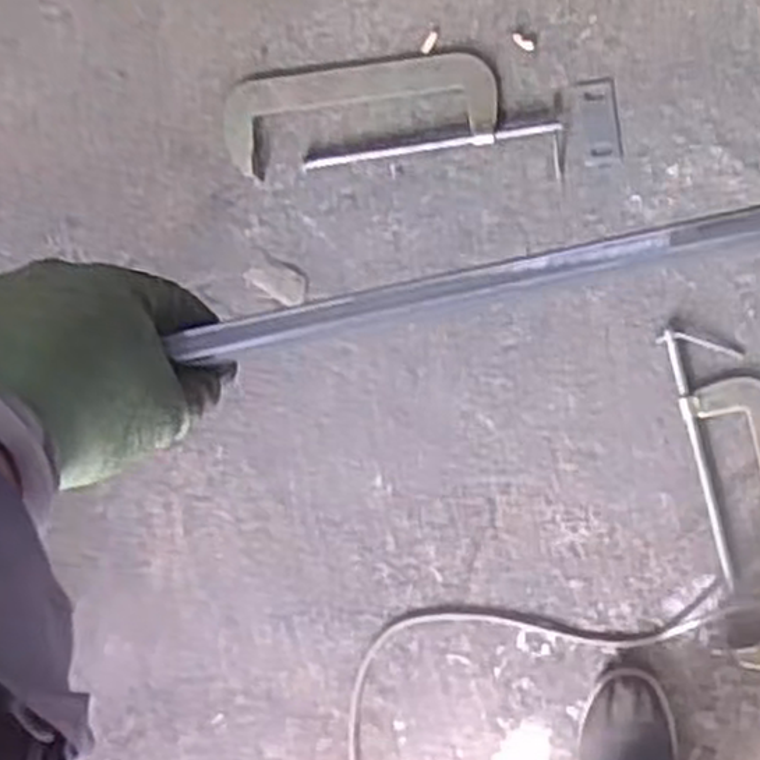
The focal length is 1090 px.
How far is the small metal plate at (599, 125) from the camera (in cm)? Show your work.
Edge pixels: (593, 79), (604, 164)
Actual size ≈ 9.7 cm
Size in pixels = √((604 − 593)² + (164 − 79)²) = 86 px
Distance from the camera = focal length × actual size ÷ size in pixels = 1090 × 9.7 ÷ 86 = 122.9 cm
